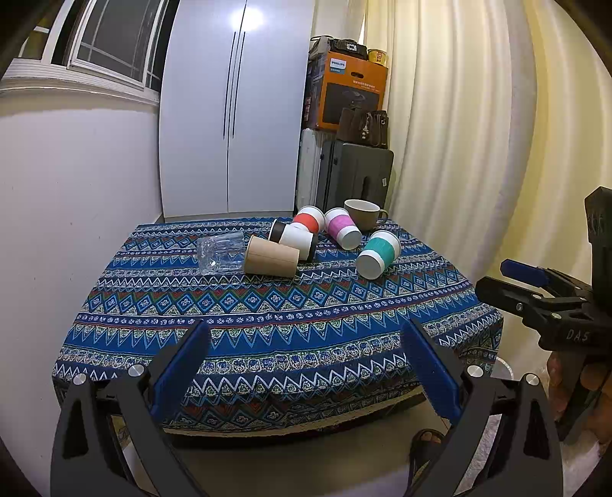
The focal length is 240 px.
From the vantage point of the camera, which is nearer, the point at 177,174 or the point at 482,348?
the point at 482,348

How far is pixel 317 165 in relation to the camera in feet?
4.663

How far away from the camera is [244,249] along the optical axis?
0.383 metres

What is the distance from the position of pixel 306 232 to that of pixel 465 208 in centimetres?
80.3

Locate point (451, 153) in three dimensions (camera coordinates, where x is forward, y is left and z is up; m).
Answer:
(0.852, -0.658, 0.462)

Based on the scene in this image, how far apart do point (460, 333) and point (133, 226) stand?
4.651 feet

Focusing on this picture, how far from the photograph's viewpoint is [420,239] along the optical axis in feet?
3.768

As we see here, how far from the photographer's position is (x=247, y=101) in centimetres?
127.5

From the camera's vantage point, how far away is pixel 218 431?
22.7 cm

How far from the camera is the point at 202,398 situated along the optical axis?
0.204m

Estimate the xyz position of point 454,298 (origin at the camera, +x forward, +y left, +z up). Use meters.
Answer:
(0.400, -0.294, -0.084)

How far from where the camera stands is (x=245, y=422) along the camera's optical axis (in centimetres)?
22.5

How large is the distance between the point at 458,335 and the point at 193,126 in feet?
5.505

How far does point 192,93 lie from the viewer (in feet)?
3.711

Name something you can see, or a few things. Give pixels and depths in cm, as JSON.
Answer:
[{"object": "blue patterned cloth", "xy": [267, 321], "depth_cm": 31.9}, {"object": "black-and-white cup", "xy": [293, 239], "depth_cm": 43.6}, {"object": "pink-banded cup", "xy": [342, 228], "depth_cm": 51.6}, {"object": "teal-banded cup", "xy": [378, 254], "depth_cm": 41.3}, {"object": "beige mug", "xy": [363, 213], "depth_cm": 58.7}, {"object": "brown paper cup", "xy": [271, 257], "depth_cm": 38.5}]

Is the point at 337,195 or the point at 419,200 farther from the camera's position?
the point at 337,195

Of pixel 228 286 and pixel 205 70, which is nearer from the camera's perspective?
pixel 228 286

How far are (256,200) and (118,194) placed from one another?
3.248 ft
